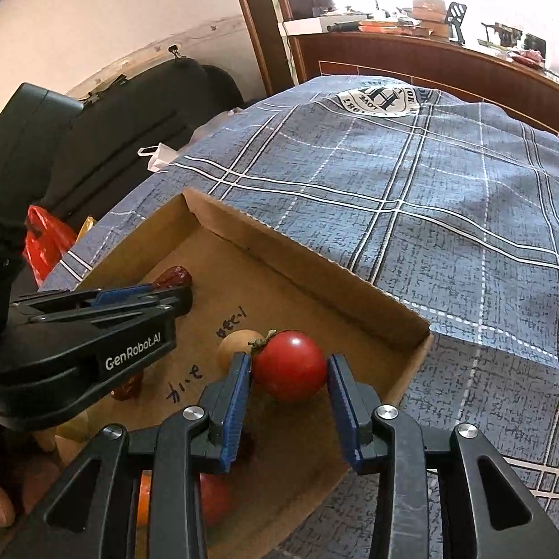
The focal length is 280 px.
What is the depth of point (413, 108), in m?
0.29
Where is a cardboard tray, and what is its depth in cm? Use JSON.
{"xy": [254, 276], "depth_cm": 18.3}
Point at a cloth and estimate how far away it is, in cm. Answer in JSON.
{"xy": [447, 203], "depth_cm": 18.5}
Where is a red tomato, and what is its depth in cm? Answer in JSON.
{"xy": [289, 368], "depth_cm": 10.7}
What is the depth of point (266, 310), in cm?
16.6
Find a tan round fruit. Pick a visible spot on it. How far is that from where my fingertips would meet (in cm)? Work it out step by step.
Where the fingertips would meet: at (287, 365), depth ≈ 12.9 cm
Tan round fruit: at (237, 341), depth ≈ 13.4 cm
Forward = object depth − fingertip depth = 13.4 − 12.9 = 0.5 cm
Right of the fingertips ≈ -2.5 cm
Down from the fingertips ≈ -1.1 cm
Straight-line distance = √(forward² + right² + down²) = √(0.5² + (-2.5)² + (-1.1)²) = 2.8 cm
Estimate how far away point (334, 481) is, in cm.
8.2
